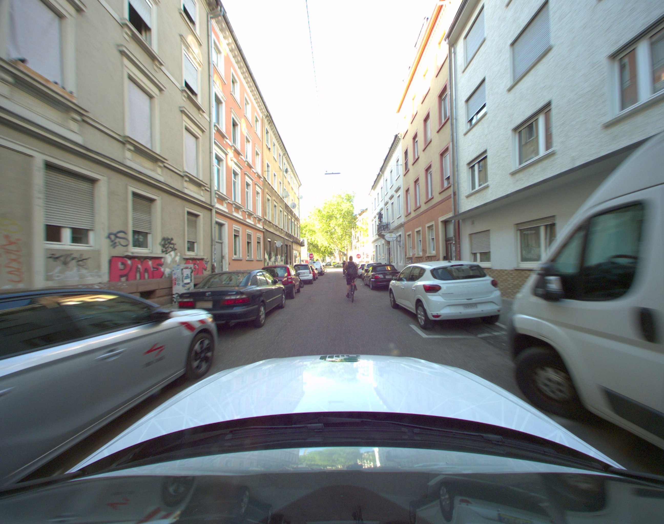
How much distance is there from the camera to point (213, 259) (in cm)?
1215

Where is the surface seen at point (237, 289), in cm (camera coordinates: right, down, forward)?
(-214, 63, 538)

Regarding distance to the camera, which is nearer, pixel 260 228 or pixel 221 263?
pixel 221 263

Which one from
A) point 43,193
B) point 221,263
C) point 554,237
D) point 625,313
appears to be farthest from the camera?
point 221,263

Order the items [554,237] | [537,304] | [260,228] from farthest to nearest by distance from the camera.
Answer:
1. [260,228]
2. [537,304]
3. [554,237]

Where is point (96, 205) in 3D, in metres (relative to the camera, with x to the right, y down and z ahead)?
(-6.24, -1.42, 6.46)

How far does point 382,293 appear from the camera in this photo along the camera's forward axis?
12.1 m

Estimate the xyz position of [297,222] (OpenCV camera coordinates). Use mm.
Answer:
(-6155, -5826, 38767)

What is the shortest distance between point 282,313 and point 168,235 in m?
5.35

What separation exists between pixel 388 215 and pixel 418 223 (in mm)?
9870

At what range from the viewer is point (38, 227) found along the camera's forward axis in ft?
16.8

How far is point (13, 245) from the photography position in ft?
15.5

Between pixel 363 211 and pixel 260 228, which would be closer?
pixel 260 228

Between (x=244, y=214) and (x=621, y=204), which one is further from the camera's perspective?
(x=244, y=214)

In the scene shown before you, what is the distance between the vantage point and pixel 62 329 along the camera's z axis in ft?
6.46

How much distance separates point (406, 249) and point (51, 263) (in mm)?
19170

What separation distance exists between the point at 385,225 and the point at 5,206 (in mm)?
25890

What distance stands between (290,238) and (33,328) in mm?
31149

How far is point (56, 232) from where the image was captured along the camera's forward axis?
6.04 meters

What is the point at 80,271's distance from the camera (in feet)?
19.6

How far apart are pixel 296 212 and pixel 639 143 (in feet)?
127

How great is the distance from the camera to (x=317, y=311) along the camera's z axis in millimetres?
7731

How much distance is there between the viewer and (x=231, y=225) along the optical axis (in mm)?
14666
